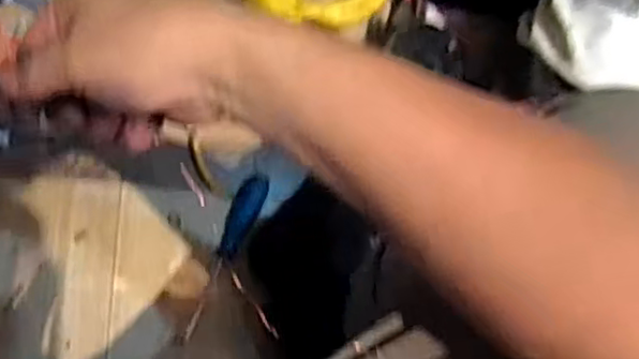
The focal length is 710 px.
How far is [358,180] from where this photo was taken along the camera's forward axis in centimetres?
30.0

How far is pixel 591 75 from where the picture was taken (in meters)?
0.666

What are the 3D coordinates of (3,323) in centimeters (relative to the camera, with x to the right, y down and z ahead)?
(-33.1, 15.1, 70.6)

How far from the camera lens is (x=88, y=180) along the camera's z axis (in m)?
0.752

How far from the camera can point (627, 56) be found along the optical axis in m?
0.677

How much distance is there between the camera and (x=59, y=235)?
28.95 inches

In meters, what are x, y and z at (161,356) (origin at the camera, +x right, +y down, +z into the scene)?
(-0.171, 0.189, 0.747)

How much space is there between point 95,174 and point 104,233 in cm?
6.8

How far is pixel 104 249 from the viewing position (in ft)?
2.454

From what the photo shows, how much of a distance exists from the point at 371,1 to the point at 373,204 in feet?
1.720

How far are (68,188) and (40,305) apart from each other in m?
0.129

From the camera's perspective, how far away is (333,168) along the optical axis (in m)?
0.304

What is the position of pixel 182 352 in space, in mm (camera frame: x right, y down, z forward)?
(-148, 184, 750)

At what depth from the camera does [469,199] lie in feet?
0.957

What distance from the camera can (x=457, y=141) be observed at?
0.288m
